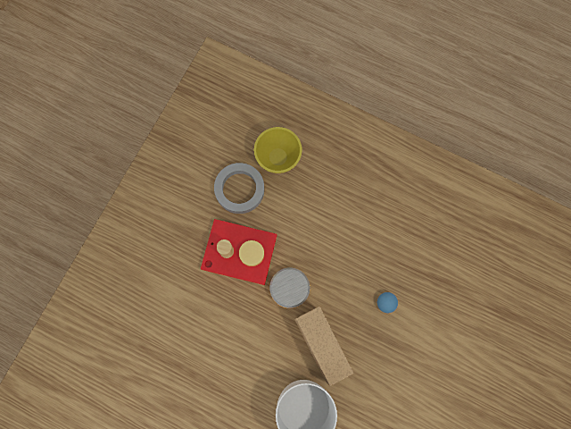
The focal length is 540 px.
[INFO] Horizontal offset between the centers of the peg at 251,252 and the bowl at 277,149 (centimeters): 23.2
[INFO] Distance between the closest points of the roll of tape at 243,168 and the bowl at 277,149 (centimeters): 1.6
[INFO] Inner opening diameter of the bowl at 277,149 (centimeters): 9.6
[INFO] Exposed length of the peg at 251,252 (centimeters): 1.7
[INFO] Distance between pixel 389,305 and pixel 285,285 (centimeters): 22.2
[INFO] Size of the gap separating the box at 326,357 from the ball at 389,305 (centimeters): 11.7
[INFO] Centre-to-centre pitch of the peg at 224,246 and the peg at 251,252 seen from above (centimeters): 5.5
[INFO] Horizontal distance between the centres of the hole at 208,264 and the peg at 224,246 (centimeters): 4.8
